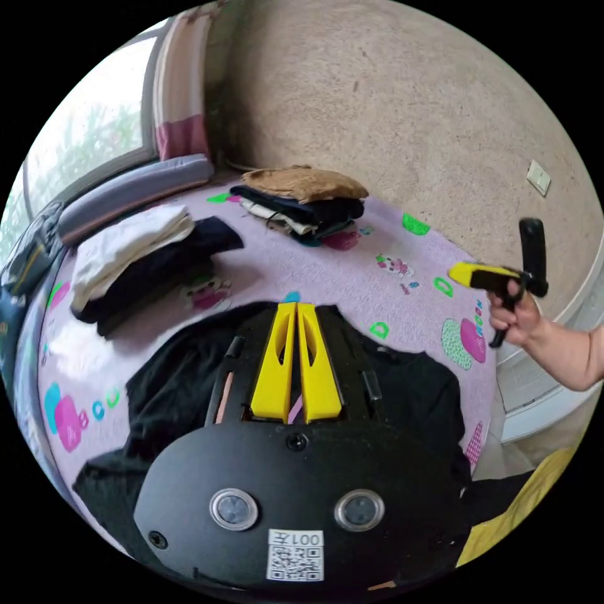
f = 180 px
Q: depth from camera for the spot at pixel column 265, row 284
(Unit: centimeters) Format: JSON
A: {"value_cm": 39.3}
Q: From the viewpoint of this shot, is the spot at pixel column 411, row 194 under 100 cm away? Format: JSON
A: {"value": true}
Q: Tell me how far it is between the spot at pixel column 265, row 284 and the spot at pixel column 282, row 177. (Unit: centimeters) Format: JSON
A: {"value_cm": 36.7}
